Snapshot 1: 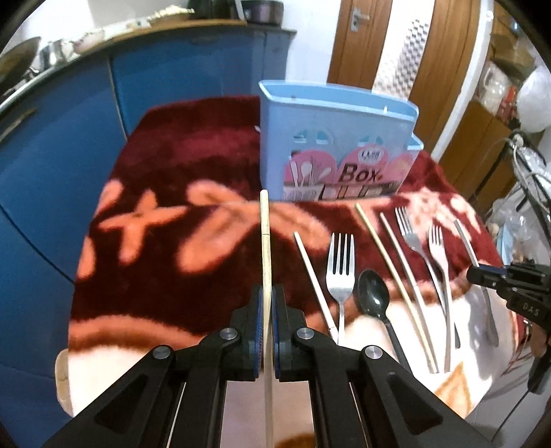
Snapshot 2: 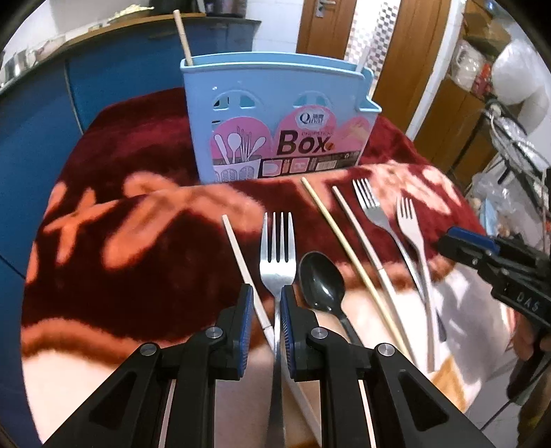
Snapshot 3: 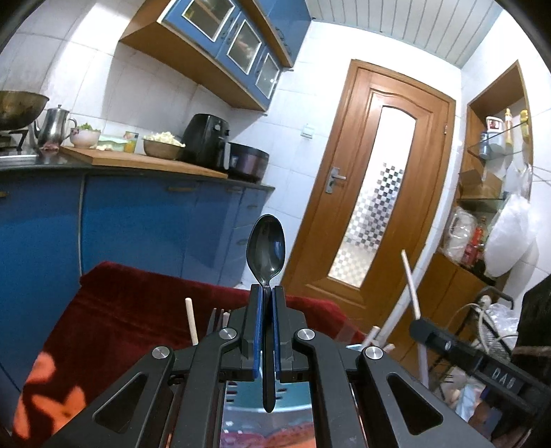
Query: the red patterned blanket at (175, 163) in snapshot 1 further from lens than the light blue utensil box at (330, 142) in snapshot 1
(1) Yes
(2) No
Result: (1)
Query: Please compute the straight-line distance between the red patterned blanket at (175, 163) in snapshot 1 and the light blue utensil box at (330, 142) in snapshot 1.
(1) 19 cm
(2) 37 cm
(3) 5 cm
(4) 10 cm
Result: (1)
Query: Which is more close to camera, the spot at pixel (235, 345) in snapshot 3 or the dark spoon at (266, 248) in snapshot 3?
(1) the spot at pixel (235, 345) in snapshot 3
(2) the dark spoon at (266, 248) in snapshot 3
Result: (1)
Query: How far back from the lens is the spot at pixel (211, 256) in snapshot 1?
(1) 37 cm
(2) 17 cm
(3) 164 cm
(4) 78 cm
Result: (2)
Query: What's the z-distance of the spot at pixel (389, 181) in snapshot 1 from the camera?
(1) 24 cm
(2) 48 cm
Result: (1)
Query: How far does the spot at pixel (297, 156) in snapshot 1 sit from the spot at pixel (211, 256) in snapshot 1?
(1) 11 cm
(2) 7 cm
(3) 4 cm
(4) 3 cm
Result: (1)
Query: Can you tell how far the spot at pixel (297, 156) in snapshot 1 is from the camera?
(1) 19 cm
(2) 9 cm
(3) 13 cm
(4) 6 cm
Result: (1)
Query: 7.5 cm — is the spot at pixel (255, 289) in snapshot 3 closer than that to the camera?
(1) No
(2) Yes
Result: (1)
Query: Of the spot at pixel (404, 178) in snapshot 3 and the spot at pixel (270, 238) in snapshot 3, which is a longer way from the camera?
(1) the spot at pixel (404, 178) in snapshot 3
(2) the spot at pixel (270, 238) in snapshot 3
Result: (1)
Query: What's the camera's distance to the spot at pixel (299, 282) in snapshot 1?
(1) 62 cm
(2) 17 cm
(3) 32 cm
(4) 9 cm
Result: (2)
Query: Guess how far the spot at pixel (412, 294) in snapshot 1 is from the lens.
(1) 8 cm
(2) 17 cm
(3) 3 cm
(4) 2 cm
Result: (2)
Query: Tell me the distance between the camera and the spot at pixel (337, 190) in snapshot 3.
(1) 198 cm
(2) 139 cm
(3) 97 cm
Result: (2)
